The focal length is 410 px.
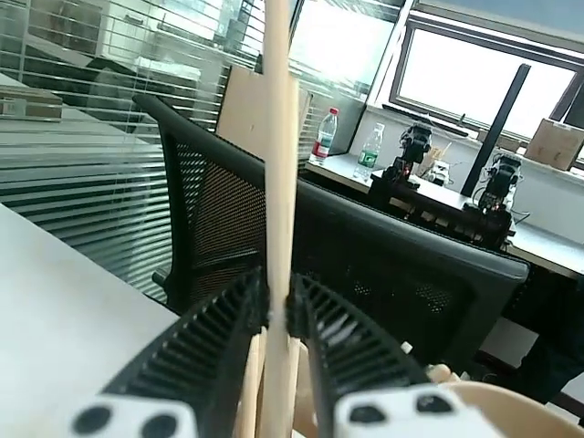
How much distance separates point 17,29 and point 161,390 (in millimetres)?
784

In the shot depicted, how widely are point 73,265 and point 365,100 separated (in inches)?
62.05

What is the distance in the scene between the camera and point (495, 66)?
1645mm

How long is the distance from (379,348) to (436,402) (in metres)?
0.019

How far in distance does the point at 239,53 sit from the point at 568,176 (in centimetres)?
123.8

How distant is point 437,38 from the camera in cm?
172.7

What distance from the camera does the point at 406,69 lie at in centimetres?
181.2

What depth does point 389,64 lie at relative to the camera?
1824 millimetres

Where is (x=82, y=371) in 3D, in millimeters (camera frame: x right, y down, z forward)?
(-177, 138, 361)

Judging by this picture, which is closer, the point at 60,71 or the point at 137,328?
the point at 137,328

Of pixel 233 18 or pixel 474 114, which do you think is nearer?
pixel 233 18

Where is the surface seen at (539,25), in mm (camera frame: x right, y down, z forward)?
(911, -679, 1492)

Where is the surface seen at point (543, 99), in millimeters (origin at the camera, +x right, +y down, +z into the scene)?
(970, -432, 1572)

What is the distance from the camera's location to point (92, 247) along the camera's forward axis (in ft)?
2.969

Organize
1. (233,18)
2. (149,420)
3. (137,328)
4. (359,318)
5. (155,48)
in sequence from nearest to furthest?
(149,420), (359,318), (137,328), (155,48), (233,18)

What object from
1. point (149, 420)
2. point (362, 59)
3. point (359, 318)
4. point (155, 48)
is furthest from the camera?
point (362, 59)

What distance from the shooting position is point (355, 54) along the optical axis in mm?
1586

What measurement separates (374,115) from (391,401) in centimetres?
192.3

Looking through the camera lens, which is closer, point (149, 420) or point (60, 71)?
point (149, 420)

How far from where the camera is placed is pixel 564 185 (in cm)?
155.7

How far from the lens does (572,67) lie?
1501 mm

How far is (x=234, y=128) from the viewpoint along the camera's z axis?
0.975 m

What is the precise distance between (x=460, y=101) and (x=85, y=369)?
5.717 feet
